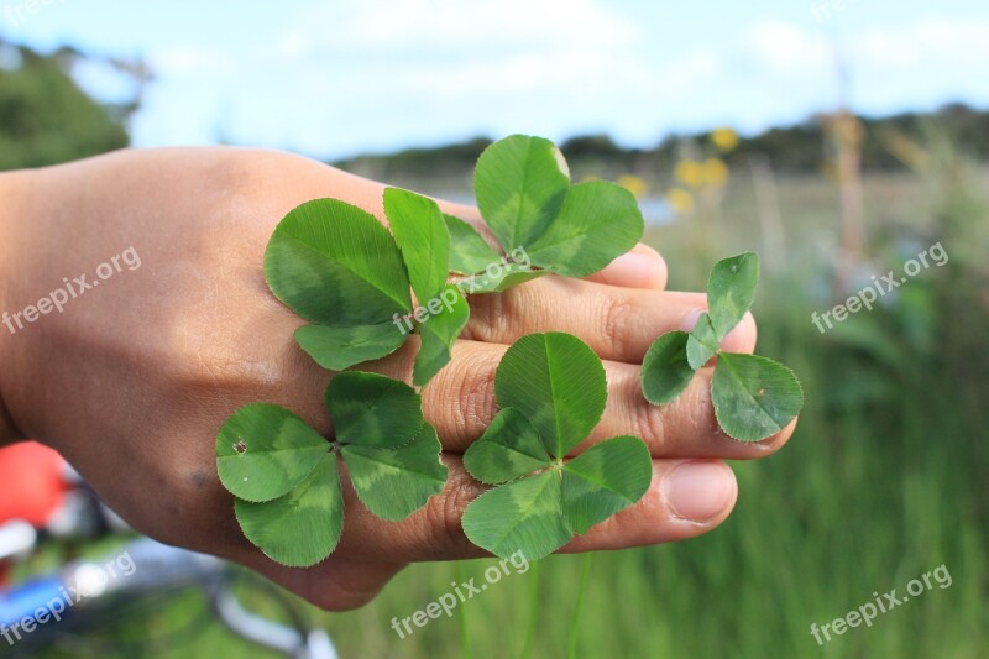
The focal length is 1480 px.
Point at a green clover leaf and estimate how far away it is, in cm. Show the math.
Position in the image: (310, 465)
Endpoints: (236, 500), (432, 428)
Size in the image = √((432 − 236)² + (500 − 428)²) = 209 px
Actual size ≈ 3.4 cm
Distance from the camera = focal length × actual size / size in the image = 1480 × 3.4 / 209 = 24.1 cm
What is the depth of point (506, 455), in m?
0.242
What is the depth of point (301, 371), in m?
0.253
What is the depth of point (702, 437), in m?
0.265
